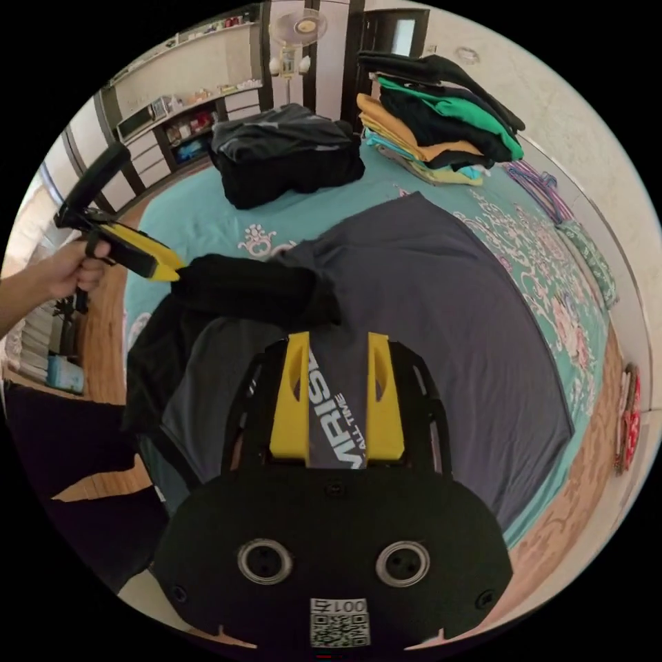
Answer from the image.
Query: I need to know which is nearer the camera, point (448, 296) or point (227, 397).
Result: point (227, 397)
Query: how far apart point (278, 183) and point (251, 354)
(in meters) Digits only.
Result: 0.351
Query: closer to camera: point (297, 224) or point (251, 354)?
Result: point (251, 354)
Query: how far apart point (448, 296) and point (338, 428)
(in meters) Digits only.
Result: 0.289
Query: From this vantage point, how far off is point (338, 428) (meters)? Digits only.
Result: 0.240
Query: Compute the depth of point (389, 216) in camera coordinates. (in meters) Digits only.
Result: 0.368
Query: How far does point (278, 183) lie from the point of view of this shot (meters)? Digits only.
Result: 0.321
